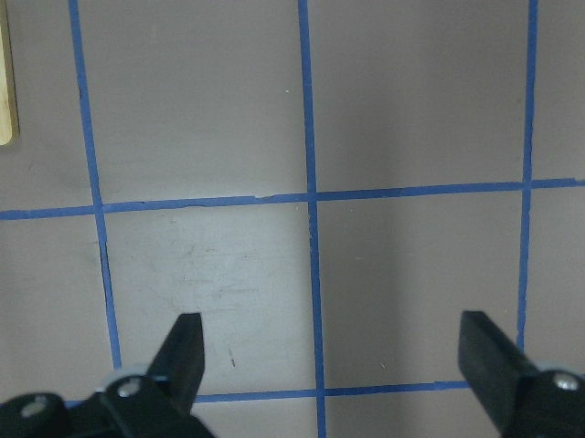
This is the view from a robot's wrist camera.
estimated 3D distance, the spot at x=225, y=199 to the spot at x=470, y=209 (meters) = 0.279
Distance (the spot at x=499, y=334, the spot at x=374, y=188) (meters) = 0.367
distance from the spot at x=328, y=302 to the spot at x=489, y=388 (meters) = 0.389
